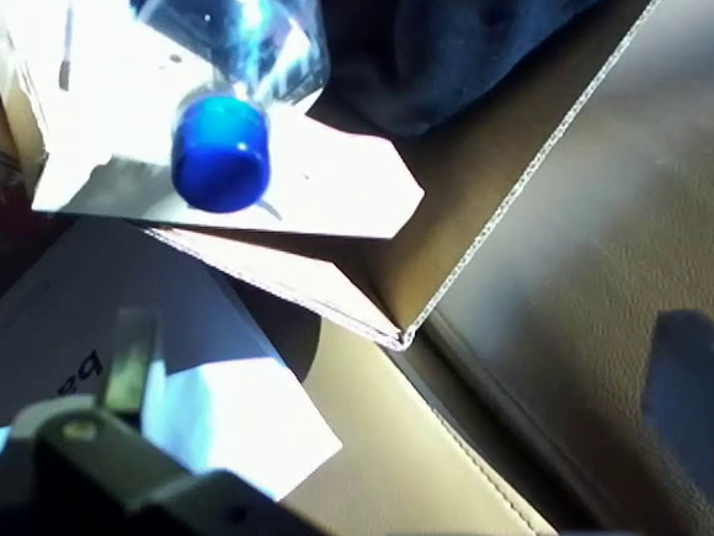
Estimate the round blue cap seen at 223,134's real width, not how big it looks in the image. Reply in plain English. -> Close to 2.8 centimetres.
